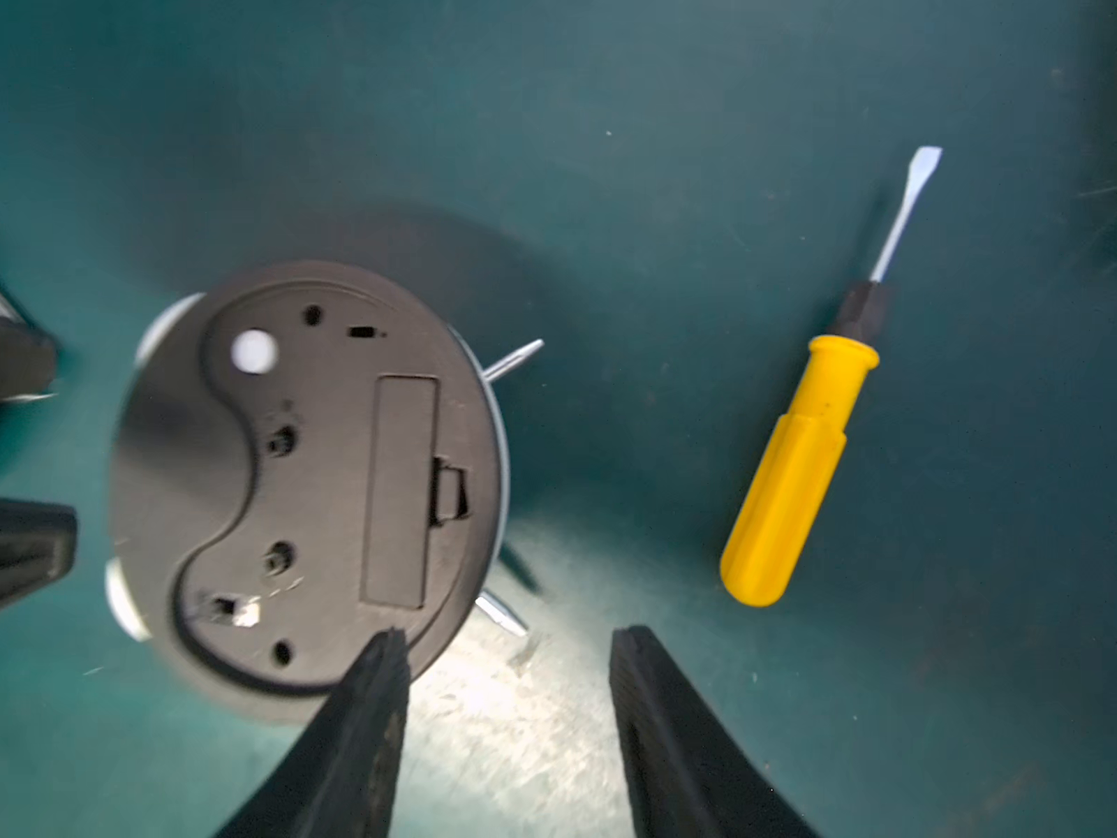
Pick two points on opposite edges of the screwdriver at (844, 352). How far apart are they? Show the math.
Actual size ~ 15.4 cm
Edge pixels: (741, 601), (930, 147)
Size in the image = sqrt((930 - 741)**2 + (601 - 147)**2) = 492 px
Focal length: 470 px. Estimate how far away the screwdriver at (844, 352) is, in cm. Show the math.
Depth = focal length * actual size / size in the image = 470 * 15.4 / 492 = 14.7 cm
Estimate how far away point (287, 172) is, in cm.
20.7
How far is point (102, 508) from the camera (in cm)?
20.7
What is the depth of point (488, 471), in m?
0.122
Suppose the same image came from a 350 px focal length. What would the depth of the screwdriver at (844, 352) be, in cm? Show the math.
Depth = focal length * actual size / size in the image = 350 * 15.4 / 492 = 11.0 cm
